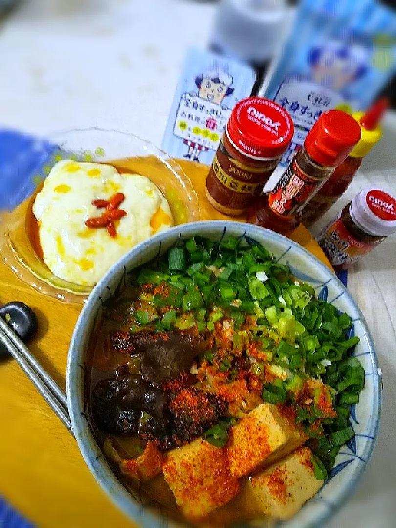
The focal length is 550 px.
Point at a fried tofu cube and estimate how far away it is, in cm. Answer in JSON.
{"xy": [199, 477], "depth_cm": 32.0}
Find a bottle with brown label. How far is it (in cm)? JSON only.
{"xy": [307, 172], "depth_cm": 35.4}
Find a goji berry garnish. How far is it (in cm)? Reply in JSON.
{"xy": [107, 213], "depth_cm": 40.2}
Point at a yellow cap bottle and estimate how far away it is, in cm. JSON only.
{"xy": [348, 164], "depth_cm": 38.9}
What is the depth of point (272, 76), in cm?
38.0
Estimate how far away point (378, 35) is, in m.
0.306
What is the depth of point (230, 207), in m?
0.408
